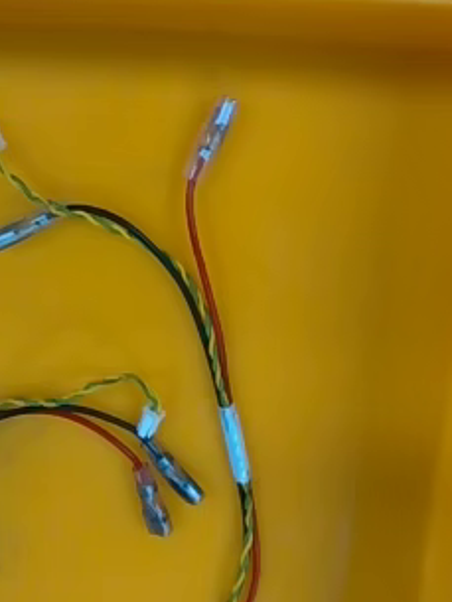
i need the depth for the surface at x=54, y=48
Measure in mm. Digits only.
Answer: 187
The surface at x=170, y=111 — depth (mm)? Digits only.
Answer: 195
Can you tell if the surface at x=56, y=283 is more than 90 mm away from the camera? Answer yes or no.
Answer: yes
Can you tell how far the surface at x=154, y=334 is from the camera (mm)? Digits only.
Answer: 213
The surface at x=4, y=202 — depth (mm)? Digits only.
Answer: 197
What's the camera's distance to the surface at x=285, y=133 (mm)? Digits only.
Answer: 200
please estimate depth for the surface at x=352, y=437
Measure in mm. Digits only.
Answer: 229
